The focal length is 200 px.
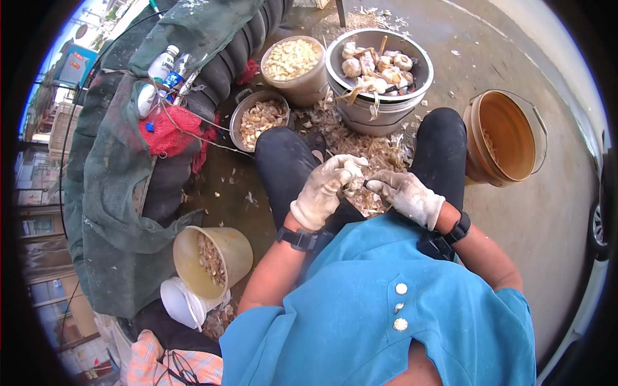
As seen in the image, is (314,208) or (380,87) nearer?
(314,208)

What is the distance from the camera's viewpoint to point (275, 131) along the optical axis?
40.1 centimetres

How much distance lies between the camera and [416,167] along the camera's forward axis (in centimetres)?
39.5

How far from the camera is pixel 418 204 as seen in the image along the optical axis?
27.6 cm

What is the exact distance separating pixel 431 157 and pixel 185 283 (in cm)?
97.4

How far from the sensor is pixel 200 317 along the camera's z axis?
0.649m

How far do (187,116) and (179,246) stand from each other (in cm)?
59.7

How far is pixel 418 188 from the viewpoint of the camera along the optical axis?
282 millimetres

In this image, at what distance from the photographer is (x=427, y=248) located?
27.5 centimetres

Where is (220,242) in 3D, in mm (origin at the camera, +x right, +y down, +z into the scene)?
(-366, 175, 680)

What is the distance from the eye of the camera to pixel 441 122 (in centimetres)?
33.5

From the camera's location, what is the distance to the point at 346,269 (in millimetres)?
257

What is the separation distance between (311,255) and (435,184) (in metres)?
0.285

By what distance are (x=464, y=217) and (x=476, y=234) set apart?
0.118 ft

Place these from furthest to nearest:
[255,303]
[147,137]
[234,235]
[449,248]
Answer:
[234,235] → [147,137] → [255,303] → [449,248]

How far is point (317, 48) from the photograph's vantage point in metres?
0.619

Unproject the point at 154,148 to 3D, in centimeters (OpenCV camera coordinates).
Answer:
(-40.9, -12.3, 36.6)

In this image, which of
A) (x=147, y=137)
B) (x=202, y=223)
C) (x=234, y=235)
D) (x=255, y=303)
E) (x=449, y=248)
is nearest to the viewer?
(x=449, y=248)

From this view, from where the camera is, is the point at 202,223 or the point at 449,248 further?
the point at 202,223

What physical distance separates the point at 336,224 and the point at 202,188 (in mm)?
879

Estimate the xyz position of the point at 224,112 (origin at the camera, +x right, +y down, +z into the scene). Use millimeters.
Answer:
(-507, -471, 939)

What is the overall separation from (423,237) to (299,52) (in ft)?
2.485
